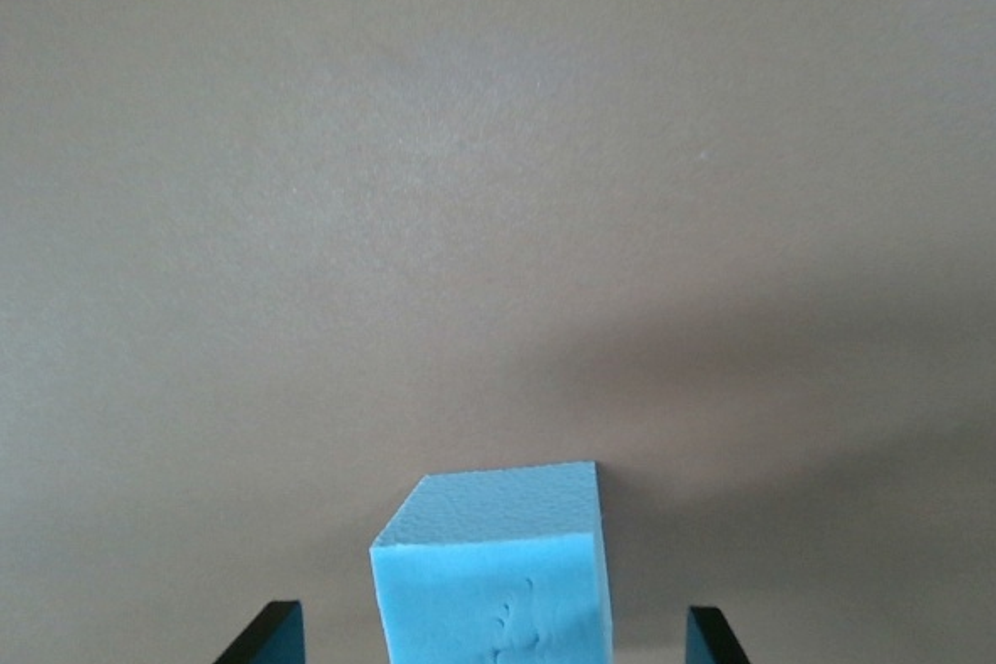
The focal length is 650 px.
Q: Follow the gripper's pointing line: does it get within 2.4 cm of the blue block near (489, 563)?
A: Yes.
